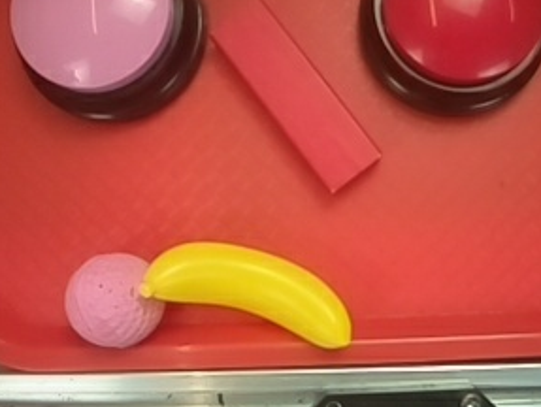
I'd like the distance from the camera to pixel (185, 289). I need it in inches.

10.6 in

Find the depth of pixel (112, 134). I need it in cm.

30.0 cm

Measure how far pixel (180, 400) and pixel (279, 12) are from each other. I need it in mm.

185 mm

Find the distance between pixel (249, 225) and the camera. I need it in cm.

29.0 cm

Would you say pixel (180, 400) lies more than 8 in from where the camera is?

yep

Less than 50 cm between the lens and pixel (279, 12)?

yep

